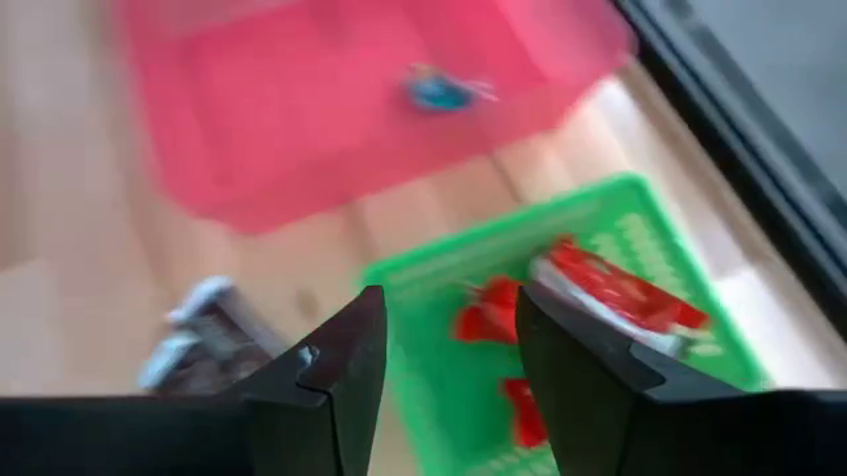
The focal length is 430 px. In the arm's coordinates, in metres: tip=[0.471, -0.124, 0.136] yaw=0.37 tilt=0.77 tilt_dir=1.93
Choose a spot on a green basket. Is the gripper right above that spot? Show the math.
Green basket: at (445, 370)
Where the gripper would land: (439, 367)
Offset right in the image ≈ 0.002 m
Offset up in the image ≈ -0.002 m
Image right, in the arm's axes = (cos(yaw), sin(yaw)) = (cos(0.37), sin(0.37)) = (0.932, 0.362)
Image up, in the arm's axes = (-sin(yaw), cos(yaw)) = (-0.362, 0.932)
Move = offset right × image right + offset up × image up = 0.002 × (0.932, 0.362) + (-0.002) × (-0.362, 0.932) = (0.003, -0.001) m
Target = tip + move = (0.471, -0.124) + (0.003, -0.001) = (0.474, -0.125) m
Distance to move = √(0.003² + (-0.001)²) = 0.003 m
Lined up (within 0.02 m)? 0.003 < 0.02, so yes
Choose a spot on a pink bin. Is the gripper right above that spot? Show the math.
Pink bin: at (289, 130)
Where the gripper would land: (439, 367)
Offset right in the image ≈ -0.096 m
Offset up in the image ≈ 0.146 m
Image right, in the arm's axes = (cos(yaw), sin(yaw)) = (cos(0.37), sin(0.37)) = (0.932, 0.362)
Image up, in the arm's axes = (-sin(yaw), cos(yaw)) = (-0.362, 0.932)
Move = offset right × image right + offset up × image up = -0.096 × (0.932, 0.362) + 0.146 × (-0.362, 0.932) = (-0.142, 0.101) m
Target = tip + move = (0.471, -0.124) + (-0.142, 0.101) = (0.329, -0.023) m
Distance to move = √((-0.142)² + 0.101²) = 0.174 m
Lined up (within 0.02 m)? 0.174 ≥ 0.02, so no
